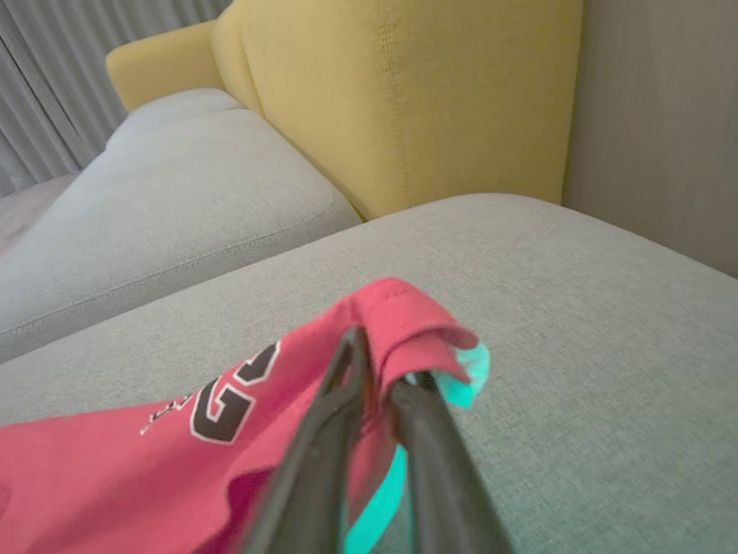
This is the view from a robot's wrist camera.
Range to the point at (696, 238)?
48.2 cm
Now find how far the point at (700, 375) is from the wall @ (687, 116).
42.0 cm
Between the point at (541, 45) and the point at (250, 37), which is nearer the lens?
the point at (541, 45)
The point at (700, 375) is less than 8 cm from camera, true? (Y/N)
N
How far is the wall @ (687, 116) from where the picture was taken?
44.6 cm
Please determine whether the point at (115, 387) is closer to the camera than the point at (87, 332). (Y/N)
Y
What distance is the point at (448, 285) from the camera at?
26.3 cm
